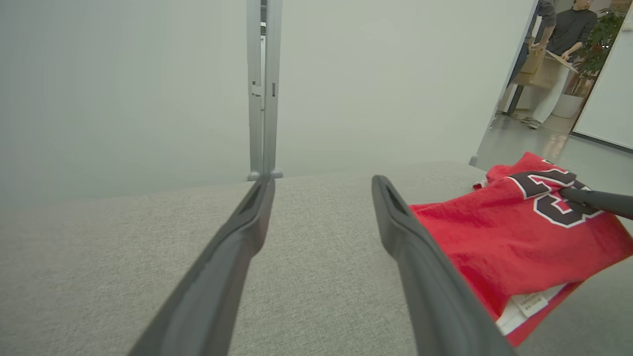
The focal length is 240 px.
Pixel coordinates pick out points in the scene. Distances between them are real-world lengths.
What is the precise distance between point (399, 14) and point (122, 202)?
81.2cm

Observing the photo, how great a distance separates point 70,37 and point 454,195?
825 mm

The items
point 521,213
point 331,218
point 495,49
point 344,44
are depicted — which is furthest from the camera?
point 495,49

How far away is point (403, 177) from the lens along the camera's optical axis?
51.4cm

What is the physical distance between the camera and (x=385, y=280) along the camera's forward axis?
0.26 metres

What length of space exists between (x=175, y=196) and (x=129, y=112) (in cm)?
32.9

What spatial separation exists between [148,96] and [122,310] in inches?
20.29

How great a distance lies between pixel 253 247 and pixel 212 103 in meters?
0.62

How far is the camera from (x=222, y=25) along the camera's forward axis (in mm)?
553

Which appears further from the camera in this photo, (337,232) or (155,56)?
(155,56)

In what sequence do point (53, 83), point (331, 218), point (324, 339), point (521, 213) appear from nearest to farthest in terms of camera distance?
point (324, 339)
point (521, 213)
point (331, 218)
point (53, 83)

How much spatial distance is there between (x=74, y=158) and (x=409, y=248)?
77.0 centimetres

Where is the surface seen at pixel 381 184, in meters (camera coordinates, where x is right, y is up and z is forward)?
(0.026, -0.006, 0.099)

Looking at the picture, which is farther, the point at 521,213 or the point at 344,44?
the point at 344,44

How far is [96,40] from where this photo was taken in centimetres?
47.7

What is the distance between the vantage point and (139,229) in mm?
291

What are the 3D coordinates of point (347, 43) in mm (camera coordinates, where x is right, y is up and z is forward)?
(86, 358, 681)

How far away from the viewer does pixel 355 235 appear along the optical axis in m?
0.32

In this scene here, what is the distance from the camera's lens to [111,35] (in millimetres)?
483

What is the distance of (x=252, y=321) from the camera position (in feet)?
0.68

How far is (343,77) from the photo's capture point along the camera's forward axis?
0.72m

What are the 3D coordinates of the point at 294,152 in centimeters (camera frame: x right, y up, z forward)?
(-7.2, 5.4, 77.0)

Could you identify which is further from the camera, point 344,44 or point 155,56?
point 344,44
